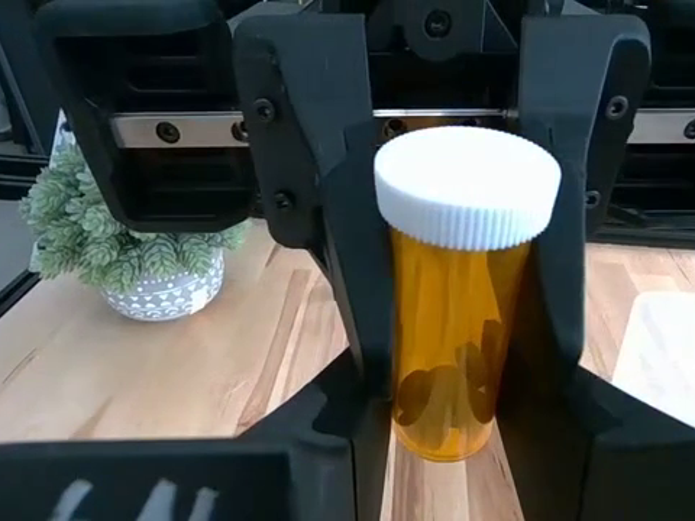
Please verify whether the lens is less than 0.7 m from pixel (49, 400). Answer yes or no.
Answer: yes
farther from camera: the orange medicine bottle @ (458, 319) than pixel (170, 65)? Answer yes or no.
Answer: no
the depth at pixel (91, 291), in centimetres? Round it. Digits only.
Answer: 41
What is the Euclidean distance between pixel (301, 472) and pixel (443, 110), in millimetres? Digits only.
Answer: 89
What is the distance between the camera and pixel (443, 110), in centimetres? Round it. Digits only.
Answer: 11
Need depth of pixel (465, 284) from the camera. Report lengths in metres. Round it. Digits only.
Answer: 0.07
